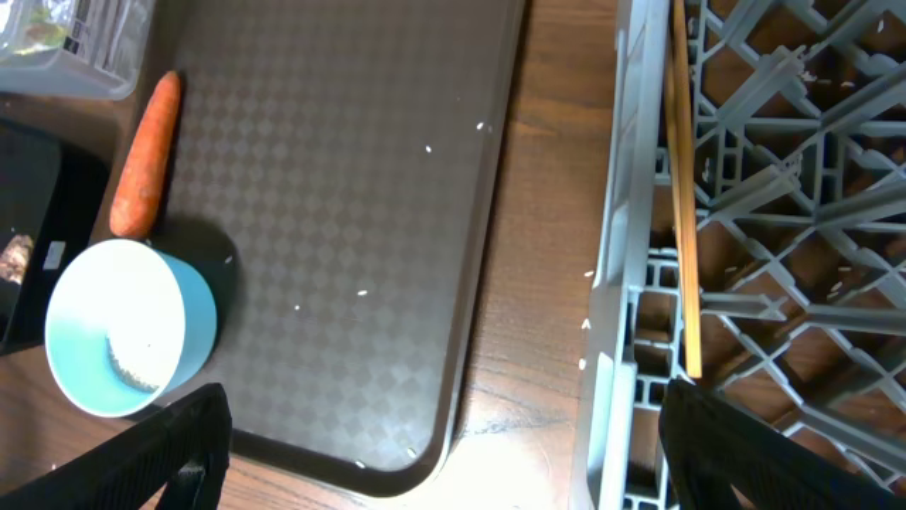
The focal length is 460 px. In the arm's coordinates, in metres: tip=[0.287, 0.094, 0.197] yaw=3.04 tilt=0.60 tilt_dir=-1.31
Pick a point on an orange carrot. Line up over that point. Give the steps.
Orange carrot: pixel (139, 190)
Spot straight below the gripper: (525, 346)
Error right in the image ≈ -0.288 m
Error up in the image ≈ 0.112 m
Image right, in the arm's axes = (cos(yaw), sin(yaw)) = (cos(3.04), sin(3.04)) = (-0.995, 0.101)
Image up, in the arm's axes = (-sin(yaw), cos(yaw)) = (-0.101, -0.995)
Move = error right × image right + error up × image up = -0.288 × (-0.995, 0.101) + 0.112 × (-0.101, -0.995) = (0.275, -0.141) m
Target = tip + move = (0.287, 0.094) + (0.275, -0.141) = (0.562, -0.047) m
Length of the move = √(0.275² + (-0.141)²) = 0.309 m
Lined up to begin with (within 0.02 m)? 0.309 ≥ 0.02, so no
